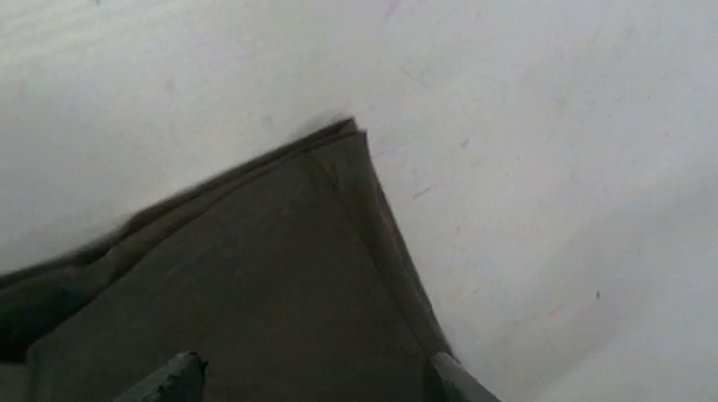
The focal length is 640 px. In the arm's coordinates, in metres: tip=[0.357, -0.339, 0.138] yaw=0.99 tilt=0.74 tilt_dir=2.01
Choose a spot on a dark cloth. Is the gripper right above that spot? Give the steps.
Dark cloth: pixel (271, 271)
Going straight down, the gripper lands at: (195, 256)
Offset right in the picture: about 0.033 m
Offset up in the picture: about -0.011 m
Picture right, in the arm's axes = (cos(yaw), sin(yaw)) = (cos(0.99), sin(0.99)) = (0.549, 0.836)
Picture up, in the arm's axes = (-sin(yaw), cos(yaw)) = (-0.836, 0.549)
Move = offset right * picture right + offset up * picture up = 0.033 * (0.549, 0.836) + (-0.011) * (-0.836, 0.549) = (0.027, 0.022) m
Target = tip + move = (0.357, -0.339) + (0.027, 0.022) = (0.384, -0.317) m
Distance to move = sqrt(0.027^2 + 0.022^2) = 0.035 m
Lined up (within 0.02 m)? 0.035 >= 0.02, so no
